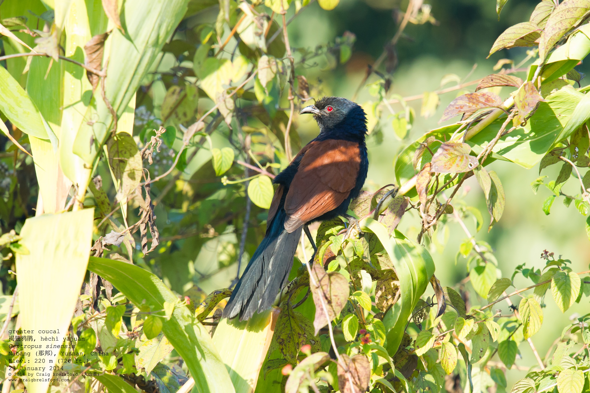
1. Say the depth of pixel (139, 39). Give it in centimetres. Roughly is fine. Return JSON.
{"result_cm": 82}
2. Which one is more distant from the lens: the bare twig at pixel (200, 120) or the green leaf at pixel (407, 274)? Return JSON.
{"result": "bare twig"}
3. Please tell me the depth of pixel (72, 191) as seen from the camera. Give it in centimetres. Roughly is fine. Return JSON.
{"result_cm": 85}
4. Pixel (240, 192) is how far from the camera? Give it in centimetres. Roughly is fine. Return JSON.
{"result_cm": 162}
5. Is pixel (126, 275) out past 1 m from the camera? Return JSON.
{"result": false}
